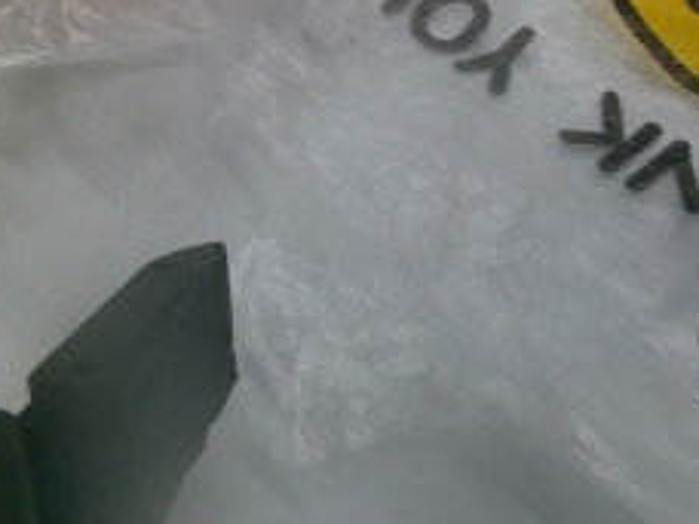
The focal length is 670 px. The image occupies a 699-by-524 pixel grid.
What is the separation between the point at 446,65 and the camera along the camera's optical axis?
21.5cm

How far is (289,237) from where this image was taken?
186 millimetres

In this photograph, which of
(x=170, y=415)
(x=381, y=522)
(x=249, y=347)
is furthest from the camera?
(x=249, y=347)

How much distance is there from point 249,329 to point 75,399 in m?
0.103

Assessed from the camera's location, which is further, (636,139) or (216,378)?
(636,139)

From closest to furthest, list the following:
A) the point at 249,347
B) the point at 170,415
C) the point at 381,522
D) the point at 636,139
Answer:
the point at 170,415
the point at 381,522
the point at 249,347
the point at 636,139

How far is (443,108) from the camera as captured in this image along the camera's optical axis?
206 millimetres

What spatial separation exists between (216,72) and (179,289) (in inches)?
6.04

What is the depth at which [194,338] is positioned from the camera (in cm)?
8.8

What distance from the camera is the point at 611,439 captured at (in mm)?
147

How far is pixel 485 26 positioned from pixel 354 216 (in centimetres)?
9.0

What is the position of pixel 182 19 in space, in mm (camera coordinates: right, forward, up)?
(-59, 239, 86)

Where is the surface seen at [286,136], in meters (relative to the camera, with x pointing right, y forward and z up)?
(-0.019, 0.206, 0.039)

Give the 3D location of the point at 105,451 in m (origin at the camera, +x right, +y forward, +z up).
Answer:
(-0.024, 0.070, -0.019)

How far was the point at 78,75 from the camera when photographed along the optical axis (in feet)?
0.750

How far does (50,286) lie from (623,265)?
5.97 inches

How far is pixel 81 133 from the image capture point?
0.702ft

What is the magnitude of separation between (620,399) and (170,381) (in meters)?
0.112

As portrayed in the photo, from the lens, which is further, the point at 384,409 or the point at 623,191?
the point at 623,191

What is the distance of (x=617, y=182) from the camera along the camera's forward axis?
18.3 cm

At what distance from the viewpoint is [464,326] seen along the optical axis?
0.545ft

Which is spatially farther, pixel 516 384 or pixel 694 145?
pixel 694 145

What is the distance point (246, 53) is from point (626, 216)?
0.443 ft
